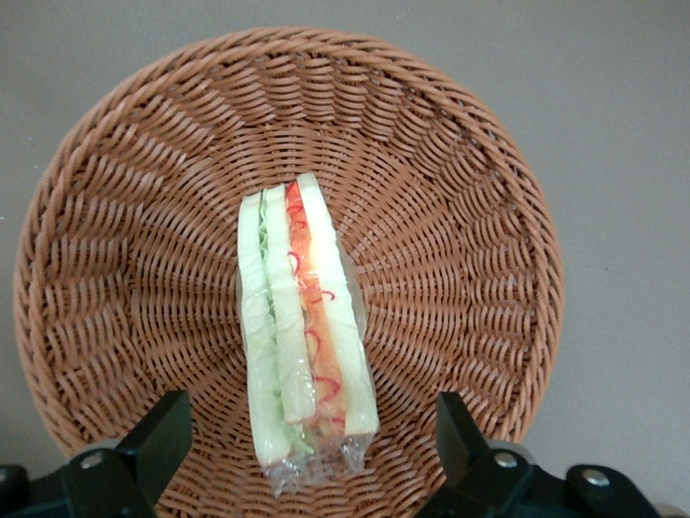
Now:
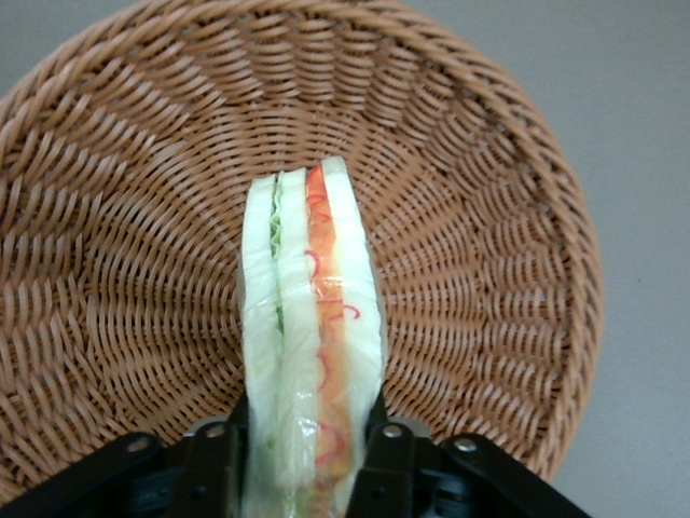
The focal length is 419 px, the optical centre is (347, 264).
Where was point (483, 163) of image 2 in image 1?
[461, 170]
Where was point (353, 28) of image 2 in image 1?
[348, 64]
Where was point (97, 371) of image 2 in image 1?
[140, 353]
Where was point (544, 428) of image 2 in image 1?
[517, 392]
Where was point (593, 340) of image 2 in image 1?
[556, 317]
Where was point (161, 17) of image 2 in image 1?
[194, 62]
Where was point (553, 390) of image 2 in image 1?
[524, 360]
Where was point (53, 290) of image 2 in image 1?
[105, 285]
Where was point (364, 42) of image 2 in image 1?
[358, 74]
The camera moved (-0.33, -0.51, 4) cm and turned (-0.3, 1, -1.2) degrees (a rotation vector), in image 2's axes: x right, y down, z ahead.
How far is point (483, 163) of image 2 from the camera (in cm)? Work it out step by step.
Same point in image 1: (461, 170)
Lens distortion: small
Without the rotation = (461, 170) rotated by (0.3, -1, 1.2) degrees = (455, 170)
Disparity in x = 455 - 483 = -28 px
Pixels from centre = 455 - 347 = 108 px
Depth = (focal length * move right - pixels from centre * move ahead) / disparity = (419 * (-0.33) - 108 * 4) / (-28) = (-138.27 - 432) / (-28) = -570.27 / (-28) = 20.4 cm
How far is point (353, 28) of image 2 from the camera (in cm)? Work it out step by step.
Same point in image 1: (348, 64)
Lens distortion: small
Without the rotation = (348, 64) rotated by (0.3, -1, 1.2) degrees = (345, 61)
Disparity in y = 61 - 28 = 33 px
Pixels from centre = 61 - 264 = -203 px
Depth = (focal length * move down - pixels from centre * move ahead) / disparity = (419 * (-0.51) - (-203) * 4) / 33 = (-213.69 - (-812)) / 33 = 598.31 / 33 = 18.1 cm
